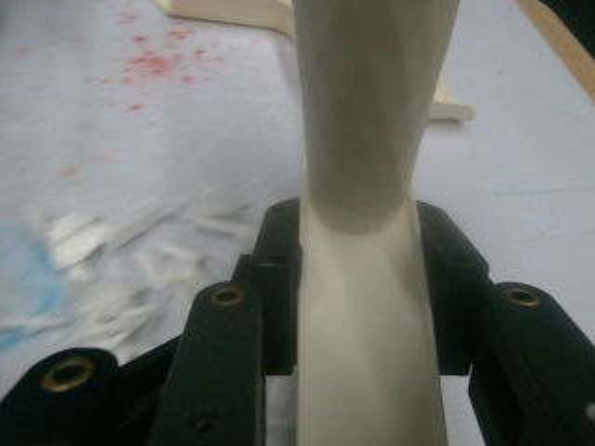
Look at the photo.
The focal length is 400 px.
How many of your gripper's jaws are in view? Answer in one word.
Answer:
Two
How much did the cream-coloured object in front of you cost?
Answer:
I can't tell from the photo.
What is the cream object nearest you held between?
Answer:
The black gripper jaws.
What's the distance to the scraps seen at x=118, y=244 from the camera position? (Unit: meters) Round it. Just the number.
Answer:
0.15
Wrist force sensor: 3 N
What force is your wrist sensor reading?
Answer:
3 N
Of point x=212, y=67 and point x=506, y=318, which has the smaller depth?
Answer:
point x=506, y=318
